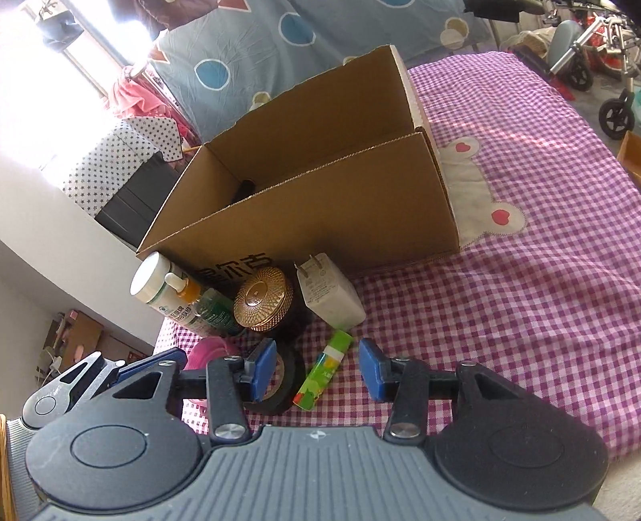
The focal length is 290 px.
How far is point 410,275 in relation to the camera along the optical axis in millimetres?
217

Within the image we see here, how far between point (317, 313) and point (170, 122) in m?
1.388

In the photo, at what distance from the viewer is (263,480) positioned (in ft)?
0.143

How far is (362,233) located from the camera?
0.665 feet

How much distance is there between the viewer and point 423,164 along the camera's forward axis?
0.149 metres

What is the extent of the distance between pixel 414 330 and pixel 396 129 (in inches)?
9.81

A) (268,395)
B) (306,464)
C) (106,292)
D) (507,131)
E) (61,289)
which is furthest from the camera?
(106,292)

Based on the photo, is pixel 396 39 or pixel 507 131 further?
pixel 396 39

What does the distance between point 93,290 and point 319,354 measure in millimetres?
894

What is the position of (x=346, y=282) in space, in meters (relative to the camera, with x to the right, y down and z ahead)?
(0.021, 0.007, 0.223)

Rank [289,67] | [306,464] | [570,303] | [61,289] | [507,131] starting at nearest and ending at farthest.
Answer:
[306,464] < [570,303] < [507,131] < [61,289] < [289,67]

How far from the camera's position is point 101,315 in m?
0.771

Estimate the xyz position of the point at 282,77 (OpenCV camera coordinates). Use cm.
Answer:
(-18.2, -99.5, 128.1)

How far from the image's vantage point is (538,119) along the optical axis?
219mm

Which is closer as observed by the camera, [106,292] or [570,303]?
[570,303]

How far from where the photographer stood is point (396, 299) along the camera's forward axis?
21.5 cm

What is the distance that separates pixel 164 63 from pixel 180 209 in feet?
5.069

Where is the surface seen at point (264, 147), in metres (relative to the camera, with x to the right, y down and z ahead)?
(-0.073, -0.172, 0.377)

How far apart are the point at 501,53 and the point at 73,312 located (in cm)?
130.8

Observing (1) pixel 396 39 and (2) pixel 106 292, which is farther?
(1) pixel 396 39

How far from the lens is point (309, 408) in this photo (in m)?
0.195

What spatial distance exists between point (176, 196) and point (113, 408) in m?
0.328

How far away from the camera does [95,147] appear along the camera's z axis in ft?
2.774
